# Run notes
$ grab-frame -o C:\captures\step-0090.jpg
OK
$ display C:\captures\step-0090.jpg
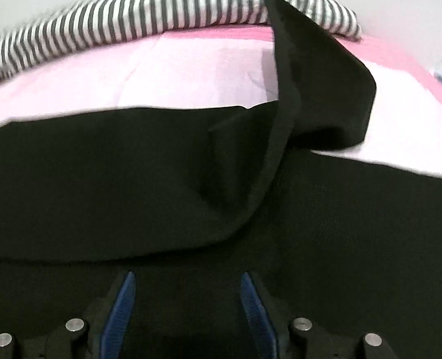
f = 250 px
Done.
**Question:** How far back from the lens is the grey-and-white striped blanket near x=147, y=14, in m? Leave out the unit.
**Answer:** 0.331

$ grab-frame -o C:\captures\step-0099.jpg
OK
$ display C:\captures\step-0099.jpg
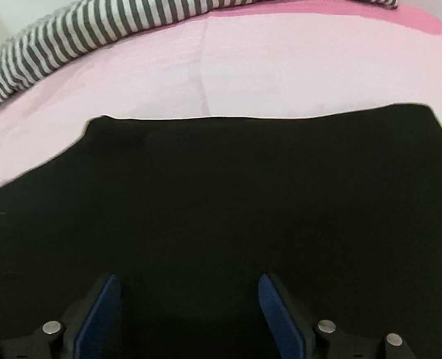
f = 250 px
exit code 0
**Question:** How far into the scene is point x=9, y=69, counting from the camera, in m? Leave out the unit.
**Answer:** 0.281

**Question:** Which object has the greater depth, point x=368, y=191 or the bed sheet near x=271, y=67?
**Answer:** bed sheet near x=271, y=67

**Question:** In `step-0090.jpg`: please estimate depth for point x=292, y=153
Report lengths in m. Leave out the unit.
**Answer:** 0.206

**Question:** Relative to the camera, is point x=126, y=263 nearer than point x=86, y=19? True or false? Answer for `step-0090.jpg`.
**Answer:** true

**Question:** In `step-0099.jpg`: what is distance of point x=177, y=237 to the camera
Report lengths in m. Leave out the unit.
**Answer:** 0.132

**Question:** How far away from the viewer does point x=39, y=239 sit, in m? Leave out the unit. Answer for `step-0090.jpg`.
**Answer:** 0.142

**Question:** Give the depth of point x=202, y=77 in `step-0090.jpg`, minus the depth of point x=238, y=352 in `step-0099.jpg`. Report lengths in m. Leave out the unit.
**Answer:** 0.182

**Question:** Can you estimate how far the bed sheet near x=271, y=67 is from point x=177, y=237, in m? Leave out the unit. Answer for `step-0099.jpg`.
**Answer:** 0.182

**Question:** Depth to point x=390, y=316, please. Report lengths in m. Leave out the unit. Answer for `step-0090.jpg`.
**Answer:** 0.130

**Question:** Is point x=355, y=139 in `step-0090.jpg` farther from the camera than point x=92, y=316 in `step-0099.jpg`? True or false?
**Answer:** true

